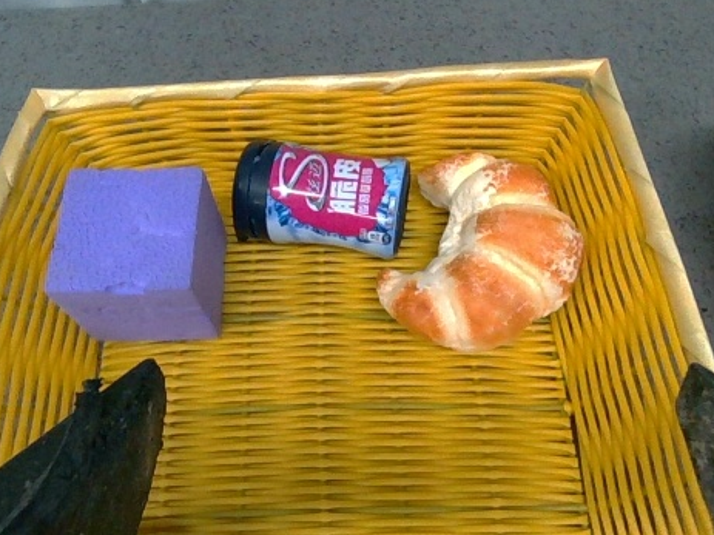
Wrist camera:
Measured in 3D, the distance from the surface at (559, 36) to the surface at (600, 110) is 0.126 m.
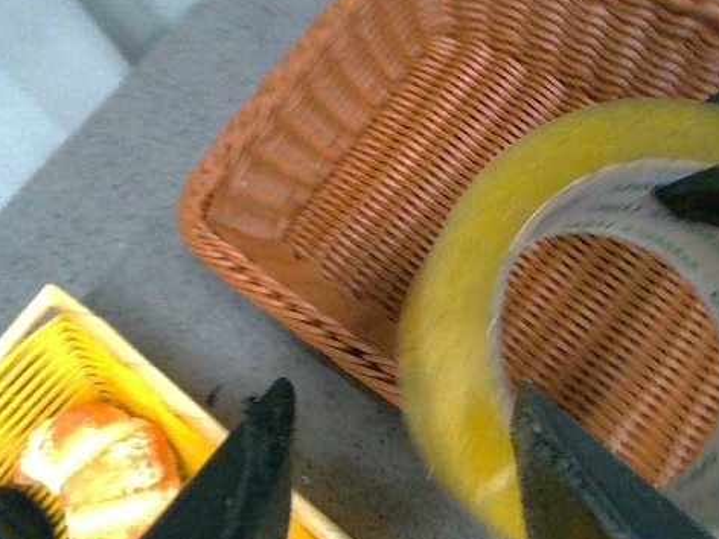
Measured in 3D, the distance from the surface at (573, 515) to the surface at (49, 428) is 0.277 m.
